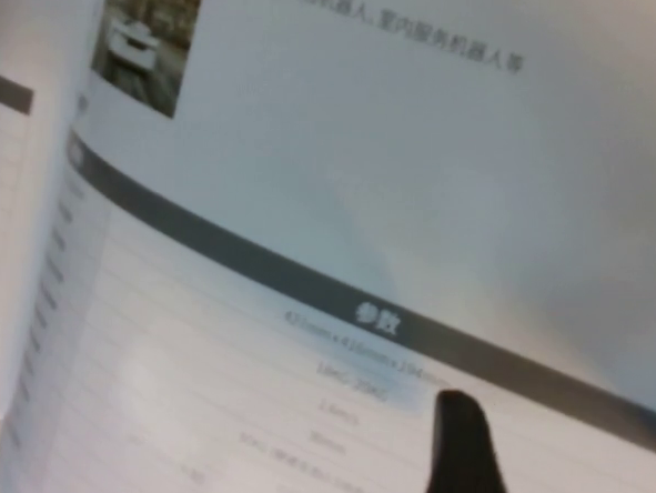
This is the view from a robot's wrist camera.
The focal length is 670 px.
| distant one of the spot at pixel (x=553, y=227), the spot at pixel (x=473, y=440) | the spot at pixel (x=553, y=227) |
| Distance (the spot at pixel (x=119, y=332), the spot at pixel (x=366, y=192)) | 7.6 cm |
| larger camera distance the spot at pixel (x=58, y=31) or the spot at pixel (x=366, y=192) | the spot at pixel (x=58, y=31) |
| camera range to the spot at pixel (x=143, y=211) | 15.7 cm |
| the spot at pixel (x=119, y=332) range from camera | 16.6 cm |
| the spot at pixel (x=553, y=227) / the spot at pixel (x=294, y=6) distance | 6.4 cm |
| range to the spot at pixel (x=294, y=6) | 13.2 cm |
